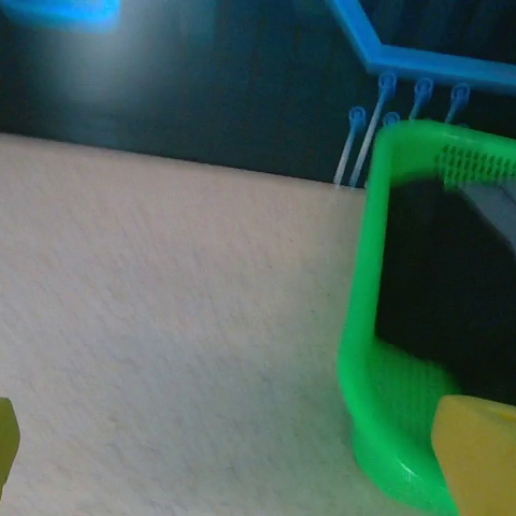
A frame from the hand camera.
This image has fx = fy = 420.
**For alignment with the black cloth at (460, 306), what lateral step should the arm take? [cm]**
right by 18.0 centimetres

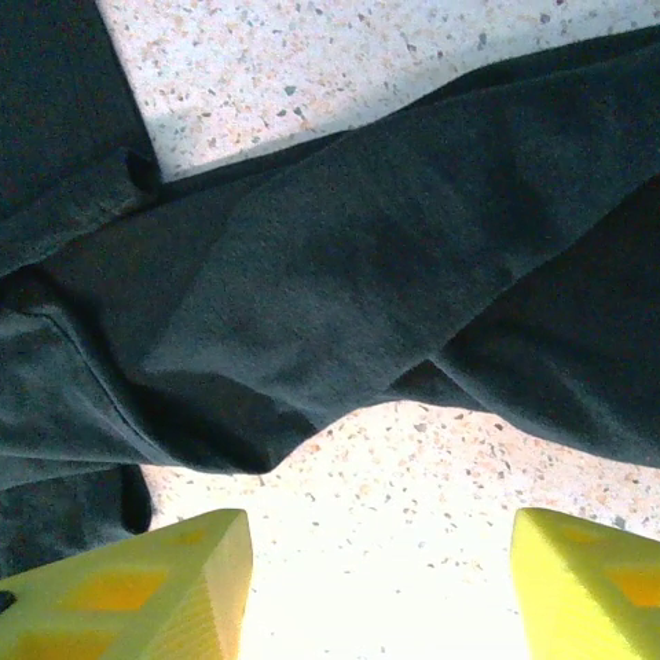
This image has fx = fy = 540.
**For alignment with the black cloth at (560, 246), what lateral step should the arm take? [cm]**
right by 5.4 centimetres

